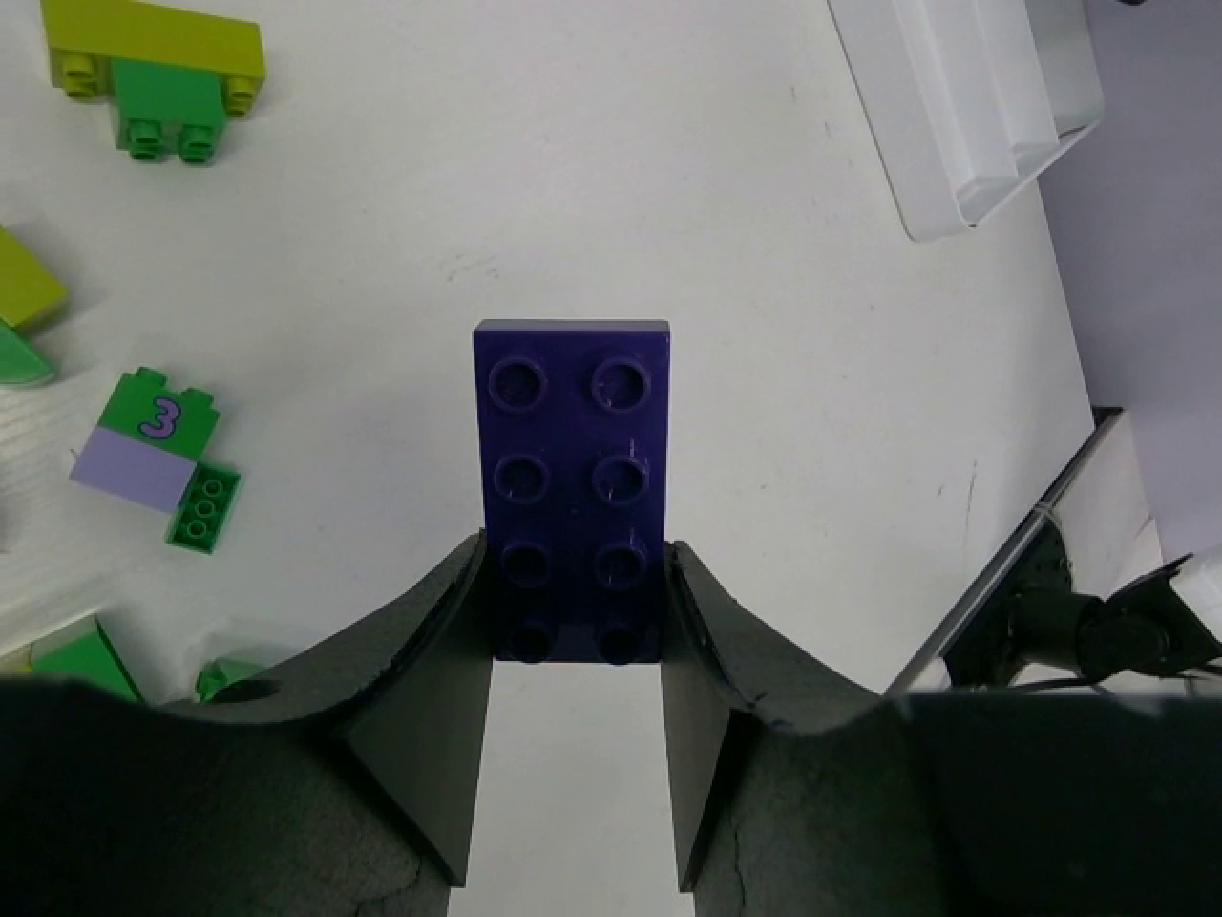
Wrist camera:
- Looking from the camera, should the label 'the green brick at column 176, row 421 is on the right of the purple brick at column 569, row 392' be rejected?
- yes
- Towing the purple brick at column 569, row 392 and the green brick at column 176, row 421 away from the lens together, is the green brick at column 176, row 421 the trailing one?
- no
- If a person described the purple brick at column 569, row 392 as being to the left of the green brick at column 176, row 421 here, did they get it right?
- no
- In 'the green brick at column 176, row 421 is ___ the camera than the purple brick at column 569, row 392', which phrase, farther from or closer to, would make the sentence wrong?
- closer to
